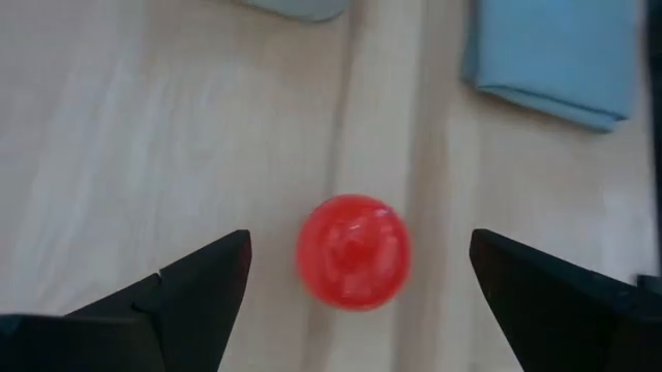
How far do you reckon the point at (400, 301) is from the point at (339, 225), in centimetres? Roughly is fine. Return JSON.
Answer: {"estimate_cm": 7}
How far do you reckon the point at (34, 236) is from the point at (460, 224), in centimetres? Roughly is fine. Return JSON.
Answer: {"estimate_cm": 22}
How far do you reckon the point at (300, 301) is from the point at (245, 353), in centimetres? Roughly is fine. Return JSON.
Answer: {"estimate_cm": 4}
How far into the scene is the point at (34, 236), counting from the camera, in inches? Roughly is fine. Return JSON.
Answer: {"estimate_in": 6}
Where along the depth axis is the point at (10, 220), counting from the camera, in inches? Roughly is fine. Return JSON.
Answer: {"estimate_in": 6}
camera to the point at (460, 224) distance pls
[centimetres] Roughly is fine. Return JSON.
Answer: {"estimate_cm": 20}
